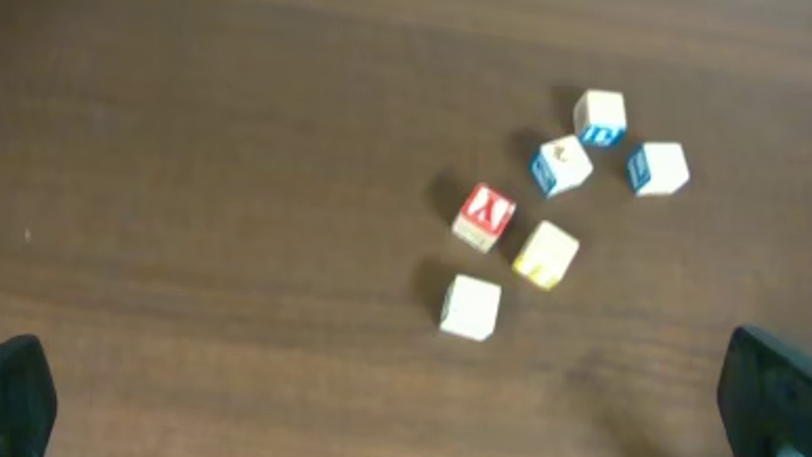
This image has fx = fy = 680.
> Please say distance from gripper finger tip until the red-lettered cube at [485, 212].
approximately 38.2 cm
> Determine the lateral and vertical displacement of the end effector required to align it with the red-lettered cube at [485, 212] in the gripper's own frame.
6.3 cm to the right, then 18.7 cm down
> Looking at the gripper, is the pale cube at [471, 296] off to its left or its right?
right
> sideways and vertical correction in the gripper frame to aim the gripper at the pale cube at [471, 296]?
5.0 cm to the right, then 22.0 cm down
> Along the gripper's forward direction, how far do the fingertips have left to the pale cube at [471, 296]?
approximately 27.9 cm
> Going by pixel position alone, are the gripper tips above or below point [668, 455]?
above
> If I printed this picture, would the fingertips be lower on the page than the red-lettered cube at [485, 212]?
yes
